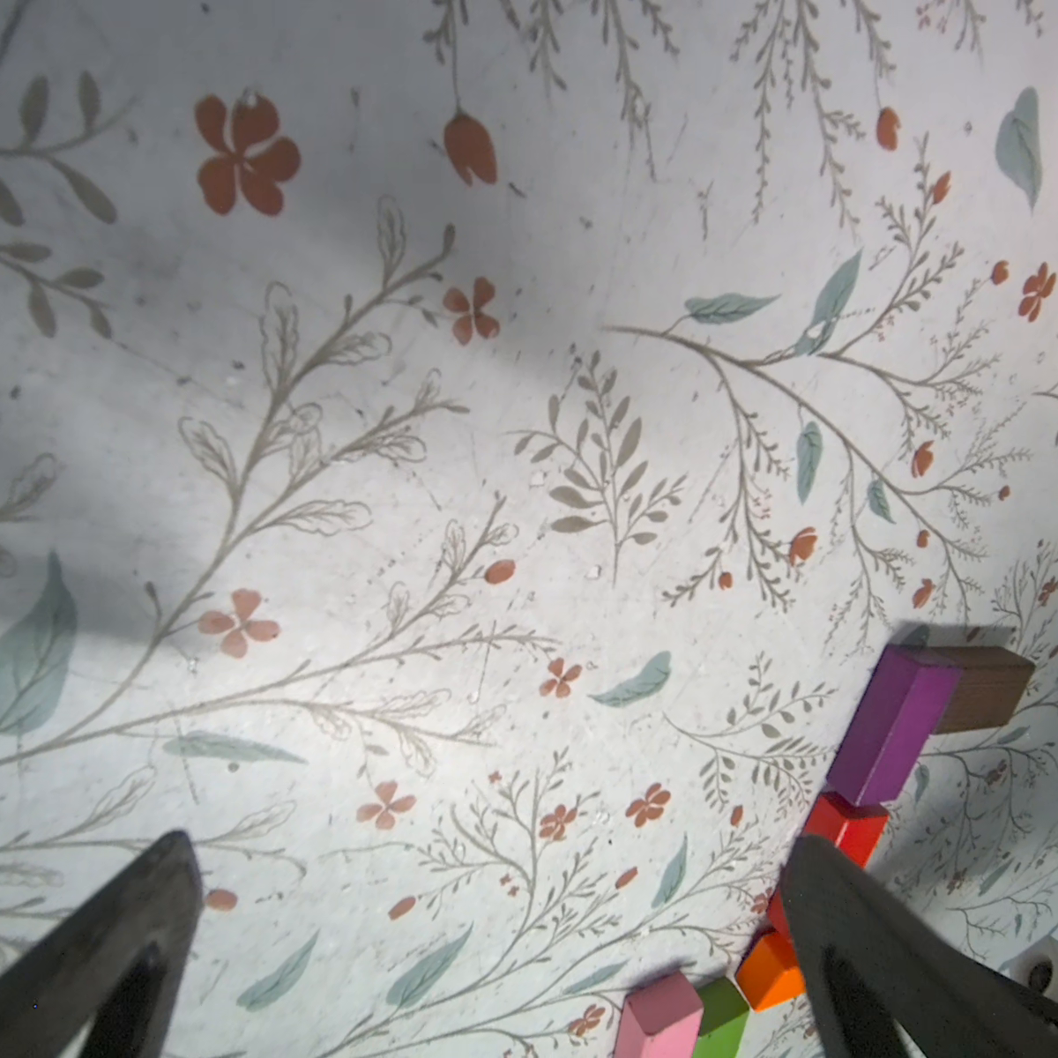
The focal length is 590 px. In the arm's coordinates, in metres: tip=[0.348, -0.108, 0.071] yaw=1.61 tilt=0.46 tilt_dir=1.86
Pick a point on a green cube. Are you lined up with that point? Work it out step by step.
Green cube: pixel (723, 1001)
Going straight down, the gripper lands at: (399, 679)
Offset right in the image ~ 0.127 m
Offset up in the image ~ -0.182 m
Image right, in the arm's axes = (cos(yaw), sin(yaw)) = (cos(1.61), sin(1.61)) = (-0.039, 0.999)
Image up, in the arm's axes = (-sin(yaw), cos(yaw)) = (-0.999, -0.039)
Move = offset right * image right + offset up * image up = 0.127 * (-0.039, 0.999) + (-0.182) * (-0.999, -0.039) = (0.177, 0.134) m
Goal = tip + move = (0.348, -0.108) + (0.177, 0.134) = (0.525, 0.026) m
Length of the move = sqrt(0.177**2 + 0.134**2) = 0.222 m
Lined up (within 0.02 m)? 0.222 >= 0.02, so no
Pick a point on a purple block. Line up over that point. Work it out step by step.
Purple block: pixel (912, 685)
Going straight down, the gripper lands at: (399, 679)
Offset right in the image ~ 0.183 m
Offset up in the image ~ -0.045 m
Image right, in the arm's axes = (cos(yaw), sin(yaw)) = (cos(1.61), sin(1.61)) = (-0.039, 0.999)
Image up, in the arm's axes = (-sin(yaw), cos(yaw)) = (-0.999, -0.039)
Move = offset right * image right + offset up * image up = 0.183 * (-0.039, 0.999) + (-0.045) * (-0.999, -0.039) = (0.038, 0.185) m
Goal = tip + move = (0.348, -0.108) + (0.038, 0.185) = (0.386, 0.077) m
Length of the move = sqrt(0.038**2 + 0.185**2) = 0.189 m
Lined up to begin with (within 0.02 m)? 0.189 >= 0.02, so no
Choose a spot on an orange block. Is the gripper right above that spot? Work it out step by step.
Orange block: pixel (771, 975)
Going straight down, the gripper lands at: (399, 679)
Offset right in the image ~ 0.146 m
Offset up in the image ~ -0.172 m
Image right, in the arm's axes = (cos(yaw), sin(yaw)) = (cos(1.61), sin(1.61)) = (-0.039, 0.999)
Image up, in the arm's axes = (-sin(yaw), cos(yaw)) = (-0.999, -0.039)
Move = offset right * image right + offset up * image up = 0.146 * (-0.039, 0.999) + (-0.172) * (-0.999, -0.039) = (0.166, 0.153) m
Goal = tip + move = (0.348, -0.108) + (0.166, 0.153) = (0.514, 0.045) m
Length of the move = sqrt(0.166**2 + 0.153**2) = 0.226 m
Lined up (within 0.02 m)? 0.226 >= 0.02, so no
